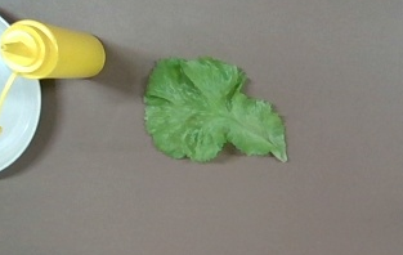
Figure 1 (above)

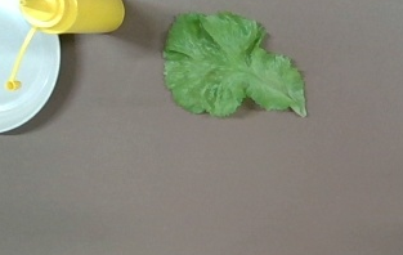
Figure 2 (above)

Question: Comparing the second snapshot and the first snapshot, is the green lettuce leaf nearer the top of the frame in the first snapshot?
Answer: No.

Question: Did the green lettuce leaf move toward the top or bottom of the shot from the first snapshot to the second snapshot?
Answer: Top.

